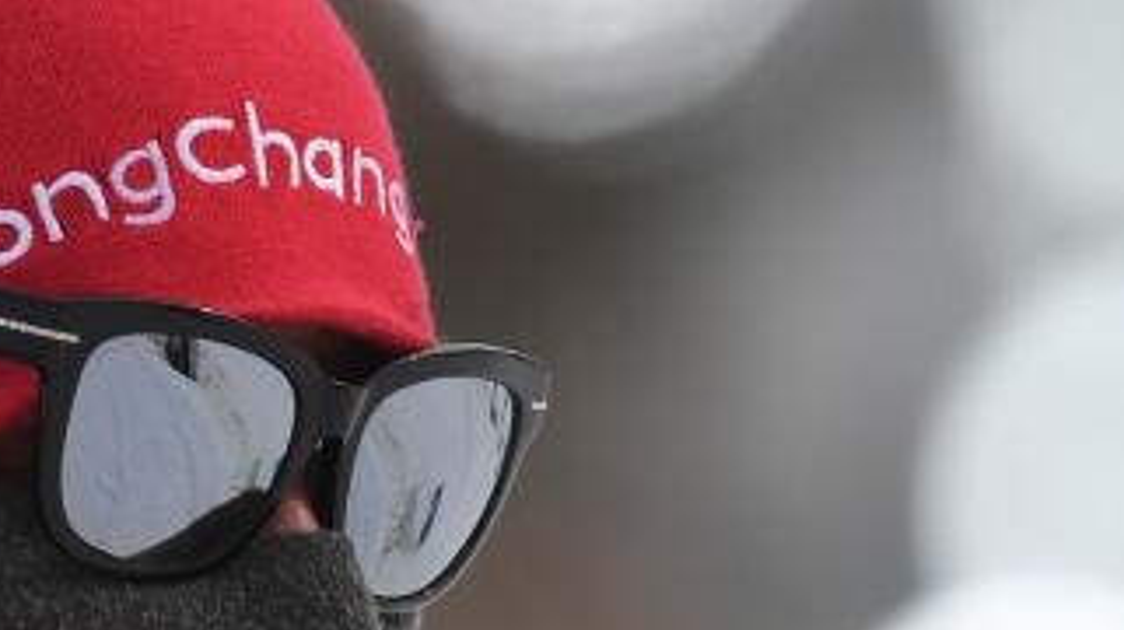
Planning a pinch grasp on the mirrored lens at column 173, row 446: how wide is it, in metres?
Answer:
approximately 0.052 metres
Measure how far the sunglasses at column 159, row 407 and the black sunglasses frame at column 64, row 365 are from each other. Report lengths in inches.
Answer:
approximately 0.9 inches
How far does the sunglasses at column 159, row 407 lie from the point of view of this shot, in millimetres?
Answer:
approximately 937 millimetres
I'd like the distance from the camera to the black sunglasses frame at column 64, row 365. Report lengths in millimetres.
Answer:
approximately 928 millimetres
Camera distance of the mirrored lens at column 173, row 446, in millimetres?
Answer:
approximately 938 millimetres
